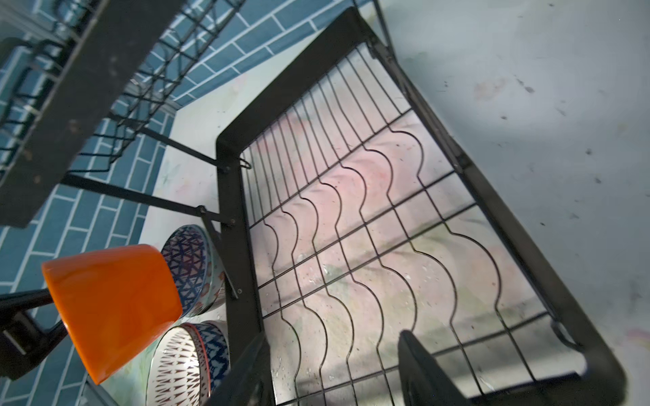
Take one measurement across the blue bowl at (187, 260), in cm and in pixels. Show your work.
True span ≈ 11.5 cm
Opposite edges: (182, 225), (206, 310)
Span in the image = √((206 - 182)² + (310 - 225)²) = 88 px
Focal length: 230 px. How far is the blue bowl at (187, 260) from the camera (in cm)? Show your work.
Distance from the camera = focal length · true span / span in the image = 230 · 11.5 / 88 = 30.1 cm
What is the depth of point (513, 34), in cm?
24.9
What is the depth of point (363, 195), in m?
0.270
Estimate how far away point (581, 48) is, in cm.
21.4
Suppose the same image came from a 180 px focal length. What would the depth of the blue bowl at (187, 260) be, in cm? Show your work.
Distance from the camera = focal length · true span / span in the image = 180 · 11.5 / 88 = 23.5 cm
